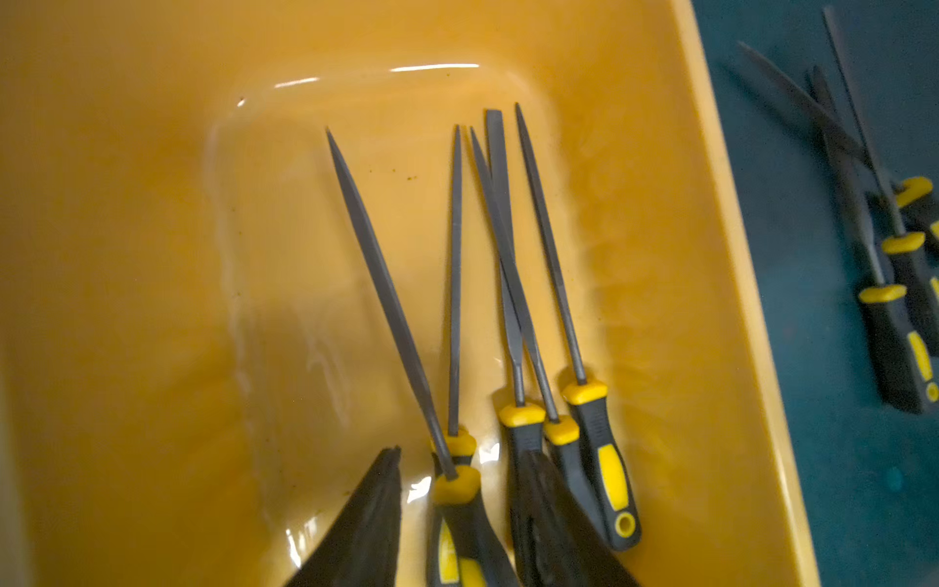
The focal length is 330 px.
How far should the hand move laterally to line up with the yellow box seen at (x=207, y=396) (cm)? 8.2 to the left
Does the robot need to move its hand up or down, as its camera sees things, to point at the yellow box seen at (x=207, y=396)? up
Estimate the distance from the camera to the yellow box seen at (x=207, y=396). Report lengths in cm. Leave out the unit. 10.3
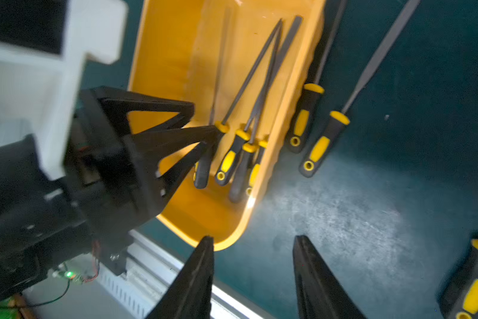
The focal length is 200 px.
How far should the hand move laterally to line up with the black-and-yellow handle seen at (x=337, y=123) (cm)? 8.2 to the right
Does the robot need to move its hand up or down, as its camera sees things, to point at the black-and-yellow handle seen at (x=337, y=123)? up
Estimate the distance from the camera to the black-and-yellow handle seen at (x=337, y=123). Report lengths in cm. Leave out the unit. 17.7
